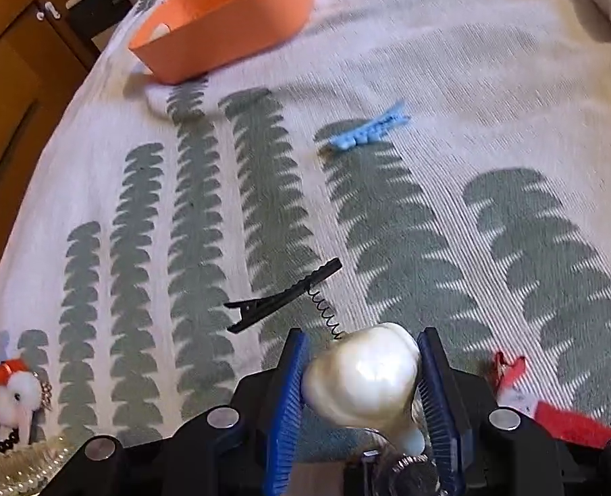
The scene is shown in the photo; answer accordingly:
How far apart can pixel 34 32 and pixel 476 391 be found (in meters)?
1.673

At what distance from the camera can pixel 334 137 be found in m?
0.269

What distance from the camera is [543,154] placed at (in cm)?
19.9

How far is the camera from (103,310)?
0.936 ft

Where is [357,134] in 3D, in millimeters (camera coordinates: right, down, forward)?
(31, -69, 249)

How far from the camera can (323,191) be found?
238mm

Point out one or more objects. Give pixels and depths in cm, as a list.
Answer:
- leaf-patterned bedspread (436, 87): 26.7 cm
- pearly white hair clip (365, 384): 9.7 cm

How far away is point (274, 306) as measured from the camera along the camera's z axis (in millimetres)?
217

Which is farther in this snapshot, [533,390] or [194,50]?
[194,50]

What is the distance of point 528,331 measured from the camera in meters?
0.158

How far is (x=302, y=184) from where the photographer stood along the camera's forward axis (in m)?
0.252

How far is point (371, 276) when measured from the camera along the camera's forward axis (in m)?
0.196

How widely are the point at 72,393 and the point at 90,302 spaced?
7.2 centimetres

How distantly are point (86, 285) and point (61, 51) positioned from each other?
146.9 centimetres

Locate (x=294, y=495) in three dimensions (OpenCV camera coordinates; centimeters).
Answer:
(-0.8, 10.4, 15.5)

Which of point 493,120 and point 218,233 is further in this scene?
point 218,233

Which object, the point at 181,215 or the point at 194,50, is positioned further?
the point at 194,50

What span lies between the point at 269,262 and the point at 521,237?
0.134m
